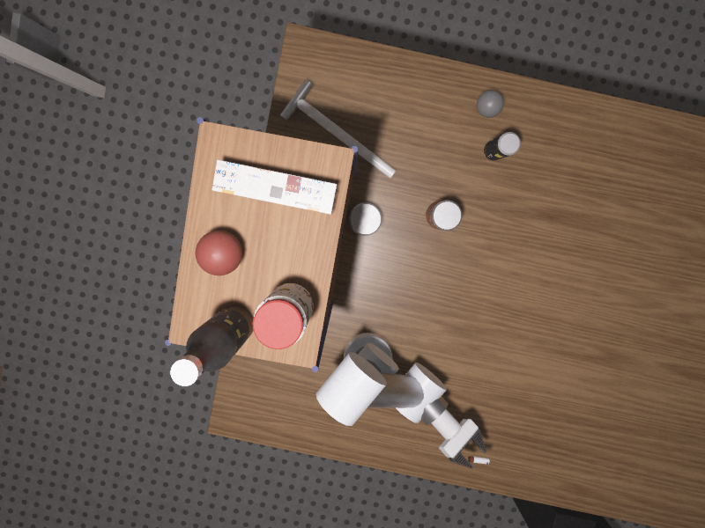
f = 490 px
Q: Less than 4.3m from the camera: is that where the spot at pixel (x=195, y=521) is?
(A) Yes
(B) No
A: A
Q: depth from camera for the can at (x=444, y=215)
(A) 0.62m
(B) 1.18m
(C) 2.25m
A: B
Q: Depth to the jar at (x=283, y=316), please.
(A) 0.16m
(B) 0.63m
(C) 0.31m
A: B
Q: How far is the hammer at (x=331, y=127) from me, looking through this camera?
(A) 0.85m
(B) 1.24m
A: B
Q: What's the range from the camera to the spot at pixel (x=385, y=77)?
(A) 1.25m
(B) 0.33m
(C) 0.52m
(D) 0.80m
A: A
Q: Which one is deeper in the image, the spot at pixel (x=317, y=490) or the spot at pixel (x=697, y=357)?
(A) the spot at pixel (x=317, y=490)
(B) the spot at pixel (x=697, y=357)
A: A
